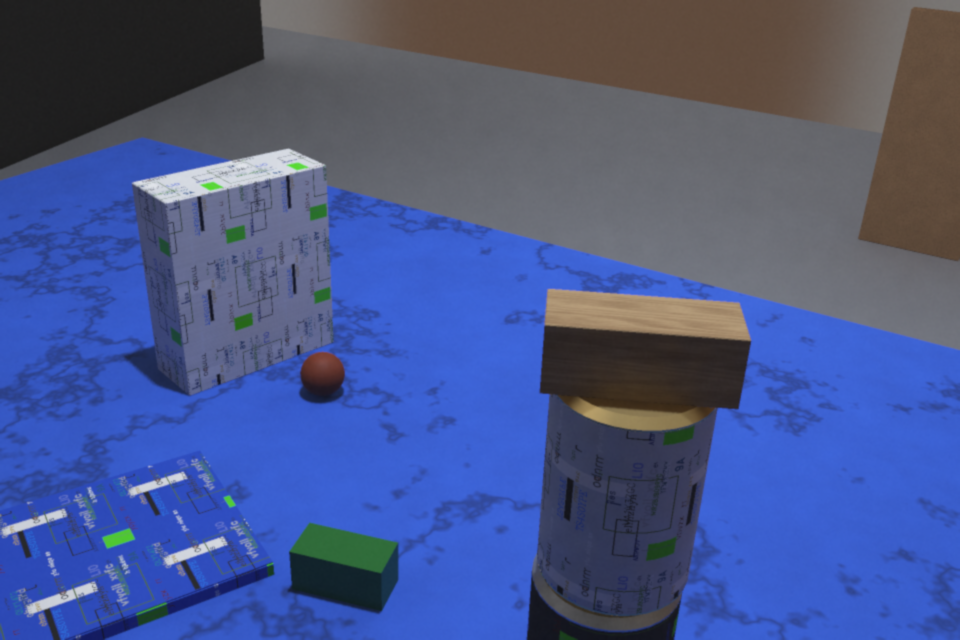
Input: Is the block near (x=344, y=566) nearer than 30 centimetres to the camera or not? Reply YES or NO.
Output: NO.
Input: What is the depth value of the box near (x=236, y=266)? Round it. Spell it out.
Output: Eighty-five centimetres.
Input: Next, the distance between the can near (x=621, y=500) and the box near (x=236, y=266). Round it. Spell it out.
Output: Fifty-three centimetres.
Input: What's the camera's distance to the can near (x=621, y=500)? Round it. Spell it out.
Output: Forty-one centimetres.
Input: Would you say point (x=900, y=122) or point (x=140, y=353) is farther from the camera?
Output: Point (x=900, y=122).
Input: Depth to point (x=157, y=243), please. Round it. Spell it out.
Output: Eighty-two centimetres.
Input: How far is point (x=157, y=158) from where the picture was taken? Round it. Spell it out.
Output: One hundred forty-four centimetres.
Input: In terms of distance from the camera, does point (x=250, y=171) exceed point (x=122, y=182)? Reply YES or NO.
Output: NO.
